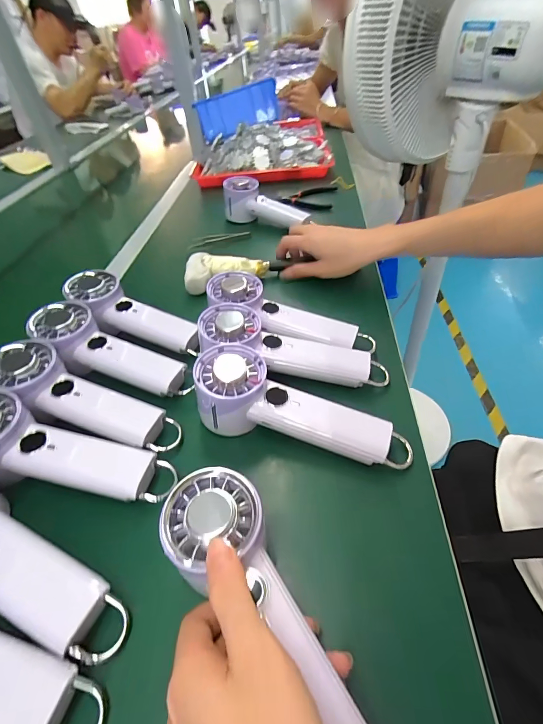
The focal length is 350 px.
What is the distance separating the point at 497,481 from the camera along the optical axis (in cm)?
37.3

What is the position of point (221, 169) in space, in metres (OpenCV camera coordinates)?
(-0.114, -0.440, 0.799)

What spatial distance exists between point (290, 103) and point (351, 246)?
3.615 feet

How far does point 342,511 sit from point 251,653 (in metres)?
0.16

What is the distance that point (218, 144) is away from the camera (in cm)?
88.2

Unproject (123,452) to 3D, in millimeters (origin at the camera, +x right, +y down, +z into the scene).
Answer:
(-126, 77, 296)

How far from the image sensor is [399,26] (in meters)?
0.46

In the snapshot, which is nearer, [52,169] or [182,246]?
[182,246]

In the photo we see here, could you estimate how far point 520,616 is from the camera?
28.9 cm

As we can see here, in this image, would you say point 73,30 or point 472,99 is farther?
point 73,30

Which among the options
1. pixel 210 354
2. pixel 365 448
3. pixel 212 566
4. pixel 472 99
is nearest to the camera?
pixel 212 566

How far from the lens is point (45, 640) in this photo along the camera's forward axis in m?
0.21

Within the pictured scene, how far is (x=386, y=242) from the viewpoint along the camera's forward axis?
0.43m

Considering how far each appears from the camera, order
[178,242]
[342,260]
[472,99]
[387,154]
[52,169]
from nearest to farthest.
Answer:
[342,260] < [472,99] < [387,154] < [178,242] < [52,169]

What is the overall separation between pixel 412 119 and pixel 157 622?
0.73m

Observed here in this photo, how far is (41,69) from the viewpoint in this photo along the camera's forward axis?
1.67 meters

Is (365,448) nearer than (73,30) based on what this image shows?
Yes

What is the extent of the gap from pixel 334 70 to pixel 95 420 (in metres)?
1.69

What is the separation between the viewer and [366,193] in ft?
4.63

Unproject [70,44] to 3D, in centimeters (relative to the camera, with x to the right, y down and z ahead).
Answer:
(-100.2, -158.1, 174.0)

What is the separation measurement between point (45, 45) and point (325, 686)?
2707mm

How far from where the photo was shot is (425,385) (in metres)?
1.33

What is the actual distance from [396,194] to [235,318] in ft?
4.65
